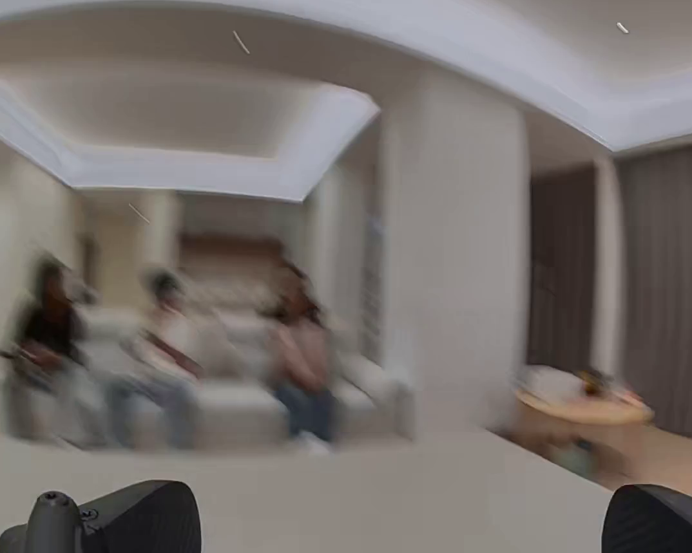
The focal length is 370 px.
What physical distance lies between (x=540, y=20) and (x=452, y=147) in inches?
40.76

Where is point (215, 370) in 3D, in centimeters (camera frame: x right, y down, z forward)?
(-84.7, 58.0, 221.4)

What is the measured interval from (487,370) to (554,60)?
88.65 inches

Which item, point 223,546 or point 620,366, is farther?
point 620,366

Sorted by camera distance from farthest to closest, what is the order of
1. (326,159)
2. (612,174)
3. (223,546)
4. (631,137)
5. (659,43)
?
(326,159), (612,174), (631,137), (659,43), (223,546)

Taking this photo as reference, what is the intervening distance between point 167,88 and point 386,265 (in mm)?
2588

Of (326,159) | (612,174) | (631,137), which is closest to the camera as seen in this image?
(631,137)

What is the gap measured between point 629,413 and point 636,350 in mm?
1481

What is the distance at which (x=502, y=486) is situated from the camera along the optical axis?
32.56 inches

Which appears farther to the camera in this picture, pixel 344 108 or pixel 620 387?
pixel 344 108

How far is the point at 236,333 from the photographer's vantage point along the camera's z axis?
2409 millimetres

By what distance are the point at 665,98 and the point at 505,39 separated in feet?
4.817

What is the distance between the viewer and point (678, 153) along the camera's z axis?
209.2cm

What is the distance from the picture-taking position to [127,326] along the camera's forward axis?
2.247 metres

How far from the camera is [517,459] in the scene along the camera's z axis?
3.218 ft

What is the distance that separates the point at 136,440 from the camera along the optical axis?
1665 mm

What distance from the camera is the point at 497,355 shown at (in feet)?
7.206

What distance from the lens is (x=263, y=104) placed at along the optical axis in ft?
10.759

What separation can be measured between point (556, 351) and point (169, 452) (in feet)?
11.703

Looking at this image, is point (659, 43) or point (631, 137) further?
point (631, 137)

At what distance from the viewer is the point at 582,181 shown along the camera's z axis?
122.17 inches

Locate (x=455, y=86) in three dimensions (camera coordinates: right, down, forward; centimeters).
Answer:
(66.4, -125.6, 211.8)

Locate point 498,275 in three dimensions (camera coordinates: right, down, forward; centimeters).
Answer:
(97.3, -1.9, 221.0)
